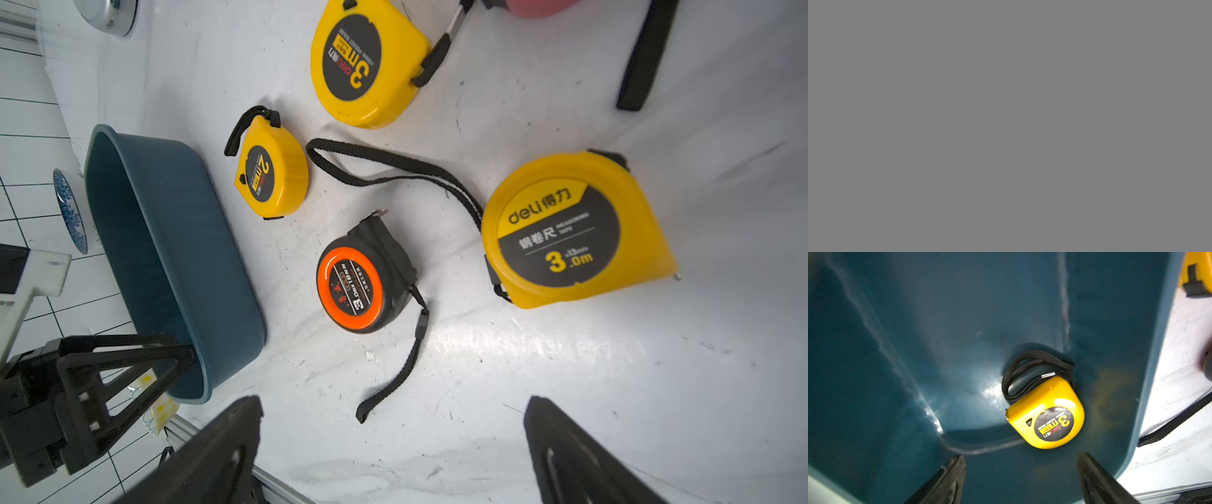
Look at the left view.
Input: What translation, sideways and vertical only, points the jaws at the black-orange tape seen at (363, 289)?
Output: Left 18 millimeters, up 2 millimeters
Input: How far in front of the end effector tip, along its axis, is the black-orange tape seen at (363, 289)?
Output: 67 millimeters
